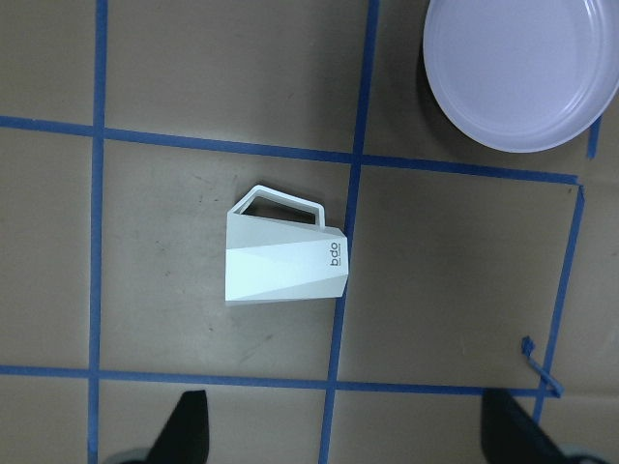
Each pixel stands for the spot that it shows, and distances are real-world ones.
(1) Can you estimate how far point [314, 222] is from point [590, 354]? No need to be exact.
Solution: It's about 14 inches.
(2) what depth is point [95, 243] at
No need to be exact.
Solution: 17 inches from the camera.
(3) What distance is point [590, 354] from the camera at? No need to be exact.
Solution: 20 inches or so.
(4) Depth to point [65, 420], please. No need to be exact.
Solution: 18 inches.
